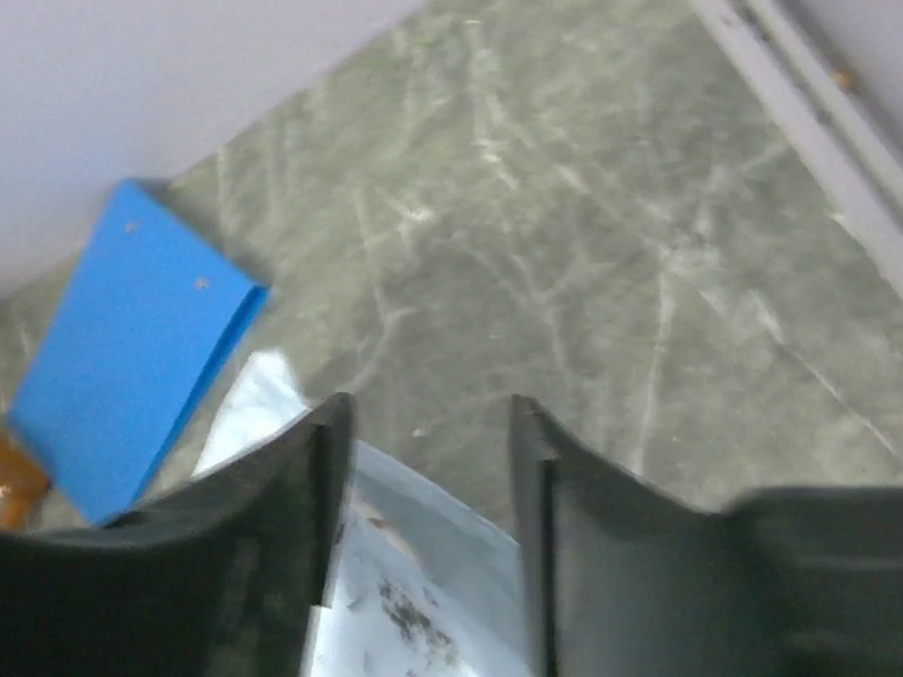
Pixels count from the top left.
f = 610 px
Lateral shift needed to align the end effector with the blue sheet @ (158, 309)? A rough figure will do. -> It's 21 centimeters left.
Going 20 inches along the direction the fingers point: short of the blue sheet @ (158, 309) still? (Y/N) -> N
